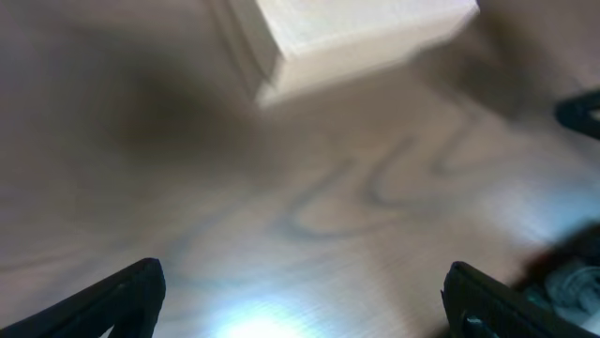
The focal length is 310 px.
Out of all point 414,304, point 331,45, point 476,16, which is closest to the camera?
point 331,45

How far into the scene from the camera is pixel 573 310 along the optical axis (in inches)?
13.77

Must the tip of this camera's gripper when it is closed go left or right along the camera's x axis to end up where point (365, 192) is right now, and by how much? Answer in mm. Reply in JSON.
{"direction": "right", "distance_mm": 71}

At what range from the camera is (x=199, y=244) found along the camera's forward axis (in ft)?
0.890

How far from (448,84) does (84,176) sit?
44.2 centimetres

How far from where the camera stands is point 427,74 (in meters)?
0.415

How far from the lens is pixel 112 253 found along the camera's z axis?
24.8cm

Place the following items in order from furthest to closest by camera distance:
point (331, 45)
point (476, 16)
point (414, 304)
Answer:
point (476, 16) > point (414, 304) > point (331, 45)

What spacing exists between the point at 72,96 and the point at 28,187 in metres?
0.086

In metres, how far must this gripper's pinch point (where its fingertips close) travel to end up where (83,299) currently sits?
0.056

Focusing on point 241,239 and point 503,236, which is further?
point 503,236

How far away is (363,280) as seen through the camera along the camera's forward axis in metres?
0.310

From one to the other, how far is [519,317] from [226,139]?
0.905 feet

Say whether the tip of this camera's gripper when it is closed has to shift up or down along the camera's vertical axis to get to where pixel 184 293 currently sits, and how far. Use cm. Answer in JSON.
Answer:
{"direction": "down", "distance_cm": 7.2}

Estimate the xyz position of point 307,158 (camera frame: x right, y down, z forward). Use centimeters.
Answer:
(0.5, -1.1, 32.6)

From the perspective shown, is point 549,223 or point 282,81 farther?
point 549,223

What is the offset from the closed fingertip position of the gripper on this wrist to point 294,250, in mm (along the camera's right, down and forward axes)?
(-6, 46, 202)

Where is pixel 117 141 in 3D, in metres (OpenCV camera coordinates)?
(-0.166, -0.024, 0.272)

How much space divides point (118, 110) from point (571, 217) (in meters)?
0.587

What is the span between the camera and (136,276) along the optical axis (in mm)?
83

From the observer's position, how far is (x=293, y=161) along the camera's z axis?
0.321 meters

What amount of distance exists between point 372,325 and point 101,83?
34.8 centimetres

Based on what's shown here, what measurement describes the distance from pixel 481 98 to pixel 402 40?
0.202 metres

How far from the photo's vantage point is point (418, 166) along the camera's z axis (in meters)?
0.370

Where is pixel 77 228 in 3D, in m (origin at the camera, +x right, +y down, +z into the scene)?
(-0.183, 0.049, 0.246)

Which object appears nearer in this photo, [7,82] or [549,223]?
[7,82]

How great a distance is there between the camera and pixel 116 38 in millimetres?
295
